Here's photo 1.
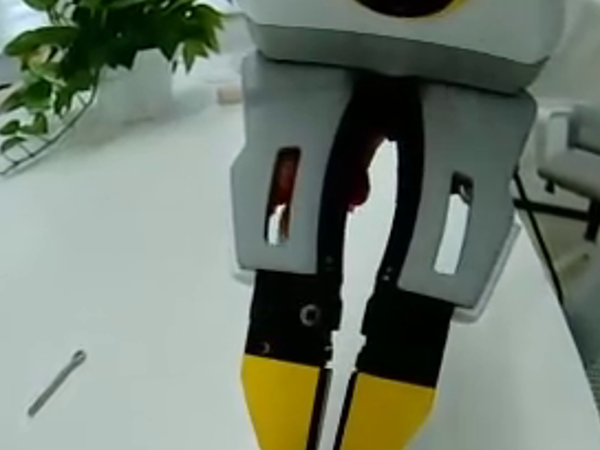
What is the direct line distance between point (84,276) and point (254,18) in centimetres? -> 28.2 cm
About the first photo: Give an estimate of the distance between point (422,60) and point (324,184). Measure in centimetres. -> 4.1 cm
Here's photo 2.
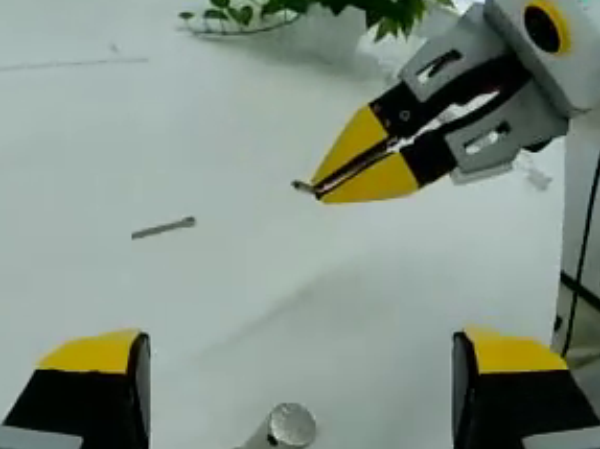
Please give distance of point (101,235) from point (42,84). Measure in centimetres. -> 21.8 cm
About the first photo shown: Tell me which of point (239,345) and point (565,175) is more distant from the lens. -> point (565,175)
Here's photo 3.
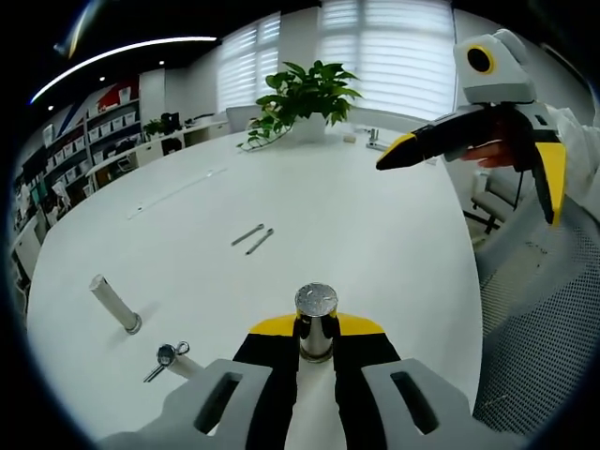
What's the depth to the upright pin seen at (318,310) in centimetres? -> 8.5 cm
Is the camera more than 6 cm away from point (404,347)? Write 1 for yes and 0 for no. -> 1
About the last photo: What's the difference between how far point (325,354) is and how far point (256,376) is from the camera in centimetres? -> 6.3 cm
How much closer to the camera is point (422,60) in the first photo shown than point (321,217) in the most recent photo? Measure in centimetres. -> 17.9 cm
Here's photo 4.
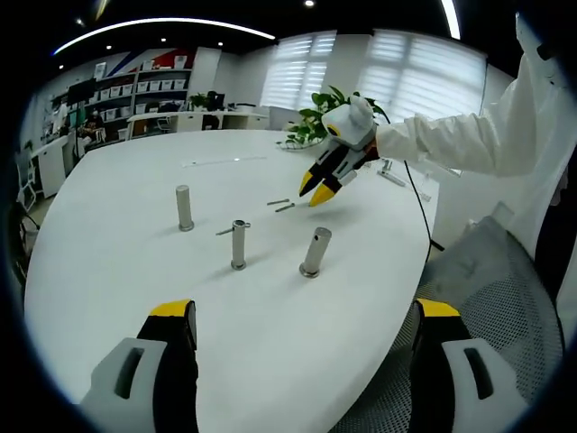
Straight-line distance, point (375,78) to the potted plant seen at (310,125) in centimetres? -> 210.2 cm
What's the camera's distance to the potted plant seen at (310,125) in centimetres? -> 80.9 cm
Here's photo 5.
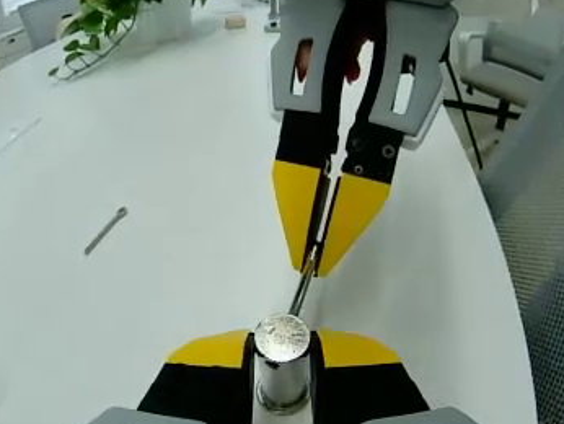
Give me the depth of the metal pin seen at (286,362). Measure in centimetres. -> 11.2 cm
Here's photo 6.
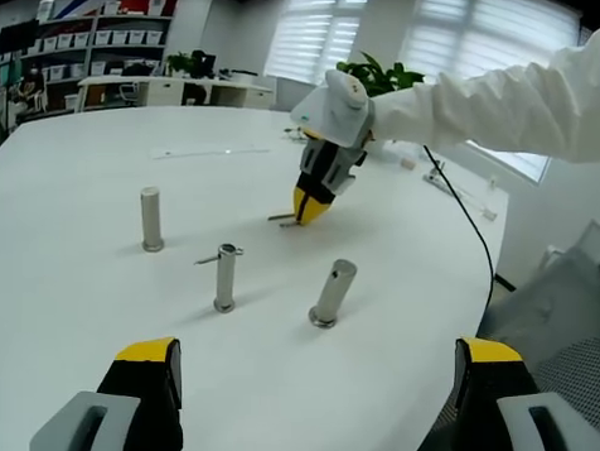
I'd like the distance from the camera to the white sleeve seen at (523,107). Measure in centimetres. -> 20.4 cm
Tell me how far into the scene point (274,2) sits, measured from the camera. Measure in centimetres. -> 336.9 cm
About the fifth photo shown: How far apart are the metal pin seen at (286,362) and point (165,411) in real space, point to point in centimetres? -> 5.4 cm
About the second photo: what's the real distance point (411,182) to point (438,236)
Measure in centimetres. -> 25.6 cm
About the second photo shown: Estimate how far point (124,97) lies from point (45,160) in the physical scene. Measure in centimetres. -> 15.0 cm
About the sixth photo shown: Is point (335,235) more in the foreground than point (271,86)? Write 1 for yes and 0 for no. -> 1
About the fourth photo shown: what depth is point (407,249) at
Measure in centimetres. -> 34.4 cm
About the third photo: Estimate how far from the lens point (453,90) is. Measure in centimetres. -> 130.9 cm
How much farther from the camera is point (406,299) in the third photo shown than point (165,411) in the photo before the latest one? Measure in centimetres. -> 10.6 cm
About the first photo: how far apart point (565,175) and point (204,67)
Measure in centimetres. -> 131.1 cm
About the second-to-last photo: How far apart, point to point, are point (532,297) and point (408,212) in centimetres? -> 12.3 cm
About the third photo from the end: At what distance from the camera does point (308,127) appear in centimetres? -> 80.5 cm
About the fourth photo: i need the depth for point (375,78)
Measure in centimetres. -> 192.7 cm
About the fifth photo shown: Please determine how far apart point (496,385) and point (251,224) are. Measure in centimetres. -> 19.6 cm
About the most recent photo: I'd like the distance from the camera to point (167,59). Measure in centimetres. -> 250.9 cm
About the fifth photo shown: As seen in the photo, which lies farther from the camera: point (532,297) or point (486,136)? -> point (486,136)
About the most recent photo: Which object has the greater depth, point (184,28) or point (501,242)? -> point (184,28)
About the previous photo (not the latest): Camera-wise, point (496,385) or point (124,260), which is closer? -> point (496,385)
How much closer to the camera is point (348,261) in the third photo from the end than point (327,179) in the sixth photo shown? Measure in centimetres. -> 4.8 cm
